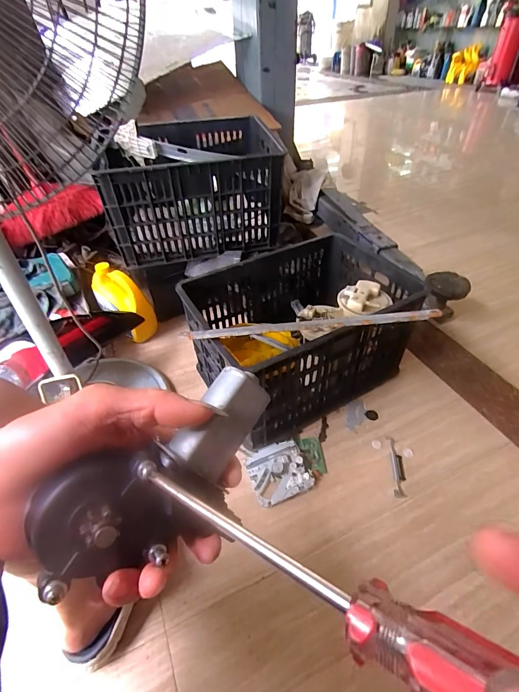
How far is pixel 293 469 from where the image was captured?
739mm

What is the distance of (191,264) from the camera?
101.0cm

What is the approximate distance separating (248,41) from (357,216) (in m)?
0.792

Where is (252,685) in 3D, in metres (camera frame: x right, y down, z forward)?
(-0.010, 0.502, 0.528)

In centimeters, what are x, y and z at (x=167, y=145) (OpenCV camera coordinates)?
(-24.4, -53.6, 89.0)

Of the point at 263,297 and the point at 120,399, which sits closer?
the point at 120,399

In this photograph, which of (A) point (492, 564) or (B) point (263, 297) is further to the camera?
(B) point (263, 297)

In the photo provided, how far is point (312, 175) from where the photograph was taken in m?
1.623

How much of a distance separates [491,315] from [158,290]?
42.35 inches

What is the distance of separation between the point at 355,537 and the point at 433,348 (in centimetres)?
62.1

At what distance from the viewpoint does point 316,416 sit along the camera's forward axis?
84.7 centimetres

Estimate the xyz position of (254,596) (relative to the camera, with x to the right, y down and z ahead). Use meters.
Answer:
(-0.008, 0.424, 0.600)

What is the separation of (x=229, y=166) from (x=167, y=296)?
0.447 meters

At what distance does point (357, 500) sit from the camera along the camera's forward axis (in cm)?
71.8

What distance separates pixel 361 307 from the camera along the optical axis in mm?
736

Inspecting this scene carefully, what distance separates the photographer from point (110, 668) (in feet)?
1.786

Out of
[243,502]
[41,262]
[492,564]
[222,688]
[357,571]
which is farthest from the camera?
[41,262]

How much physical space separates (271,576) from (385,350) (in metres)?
0.531

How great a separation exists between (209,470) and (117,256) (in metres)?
1.242

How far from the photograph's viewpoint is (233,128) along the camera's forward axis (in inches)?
40.28

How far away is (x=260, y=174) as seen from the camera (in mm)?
884

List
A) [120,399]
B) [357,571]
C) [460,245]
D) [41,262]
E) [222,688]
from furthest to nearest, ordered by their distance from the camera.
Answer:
[460,245] → [41,262] → [357,571] → [222,688] → [120,399]

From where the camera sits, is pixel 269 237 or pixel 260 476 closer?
pixel 260 476
